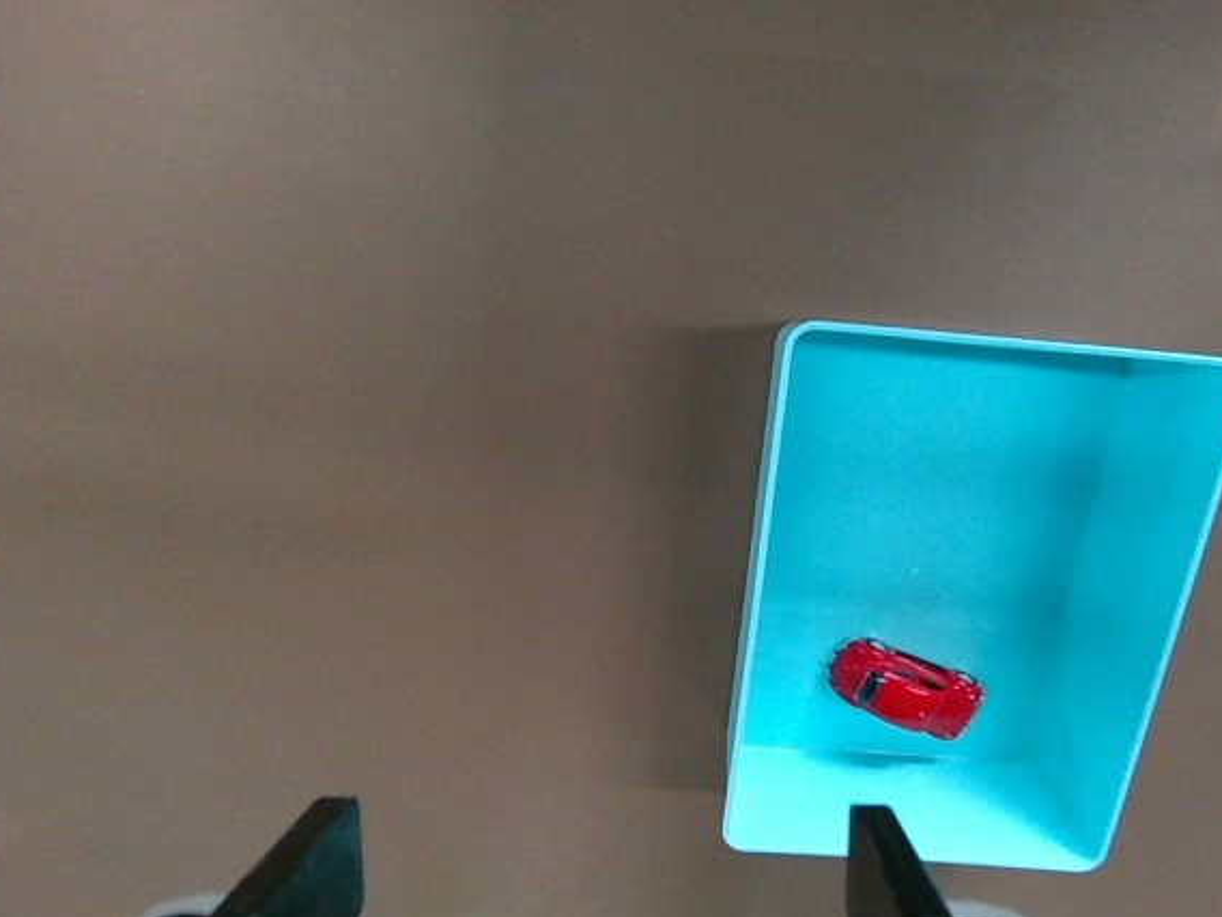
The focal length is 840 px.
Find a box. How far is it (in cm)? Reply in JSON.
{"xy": [1167, 625], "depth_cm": 46.6}
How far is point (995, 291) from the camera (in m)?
0.49
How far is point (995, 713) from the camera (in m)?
0.58
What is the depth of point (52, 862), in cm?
61.4
